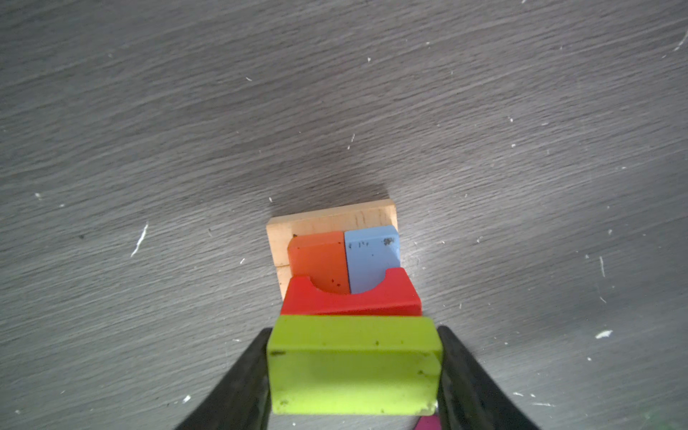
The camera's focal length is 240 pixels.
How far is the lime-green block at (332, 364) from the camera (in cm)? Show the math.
Real size ≈ 5.9 cm
Edges: (268, 364), (441, 366)
Size in the image = sqrt((441 - 268)^2 + (366 - 364)^2) = 173 px
Distance from the camera = focal length * real size / size in the image = 240 * 5.9 / 173 = 8.2 cm
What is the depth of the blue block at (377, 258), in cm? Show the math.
Real size ≈ 2.8 cm
Edges: (347, 262), (400, 256)
Size in the image = sqrt((400 - 347)^2 + (262 - 256)^2) = 53 px
Distance from the camera = focal length * real size / size in the image = 240 * 2.8 / 53 = 12.7 cm
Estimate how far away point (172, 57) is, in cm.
12.7
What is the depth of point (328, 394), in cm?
8.5
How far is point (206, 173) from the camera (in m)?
0.141
